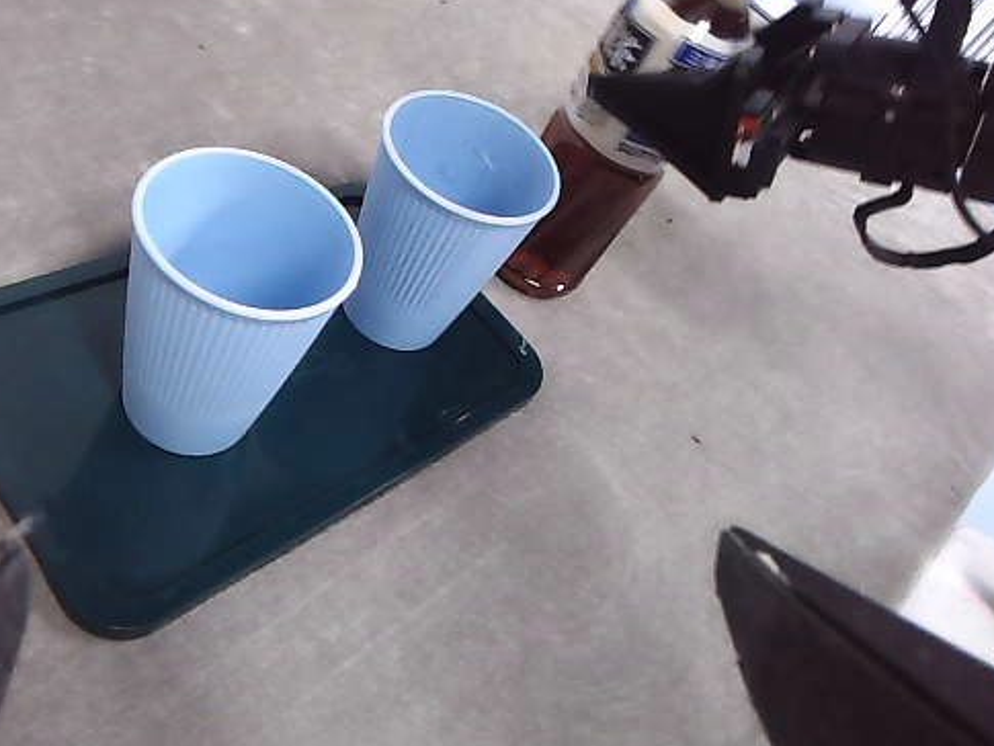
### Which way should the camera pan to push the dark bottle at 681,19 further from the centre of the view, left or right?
left

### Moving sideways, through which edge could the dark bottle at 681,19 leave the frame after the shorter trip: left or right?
right

